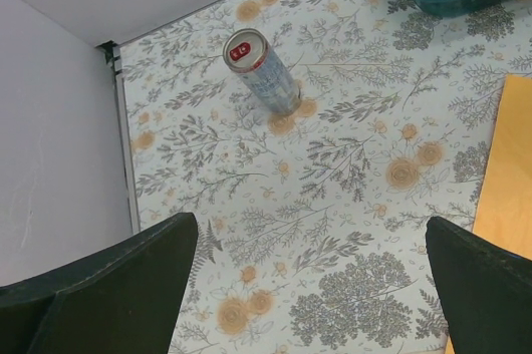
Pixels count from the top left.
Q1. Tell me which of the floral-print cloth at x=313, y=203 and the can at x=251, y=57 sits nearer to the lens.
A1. can

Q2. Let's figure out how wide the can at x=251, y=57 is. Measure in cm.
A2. 5

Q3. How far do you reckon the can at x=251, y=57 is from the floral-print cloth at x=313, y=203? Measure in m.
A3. 0.19

